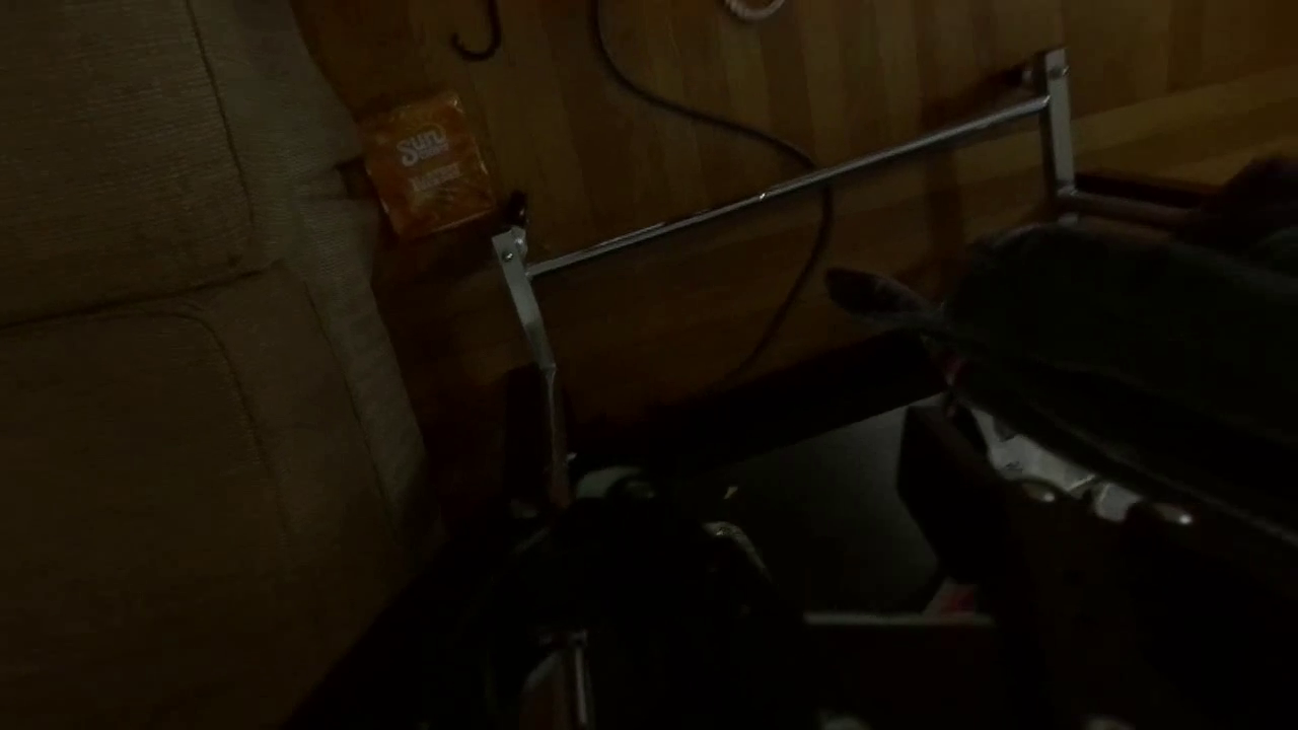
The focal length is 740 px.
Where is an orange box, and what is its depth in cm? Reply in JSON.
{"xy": [428, 166], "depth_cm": 93.5}
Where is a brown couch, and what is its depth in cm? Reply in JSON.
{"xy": [152, 355], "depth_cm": 50.7}
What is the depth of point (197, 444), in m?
0.530
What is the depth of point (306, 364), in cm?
62.0
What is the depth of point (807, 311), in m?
1.096
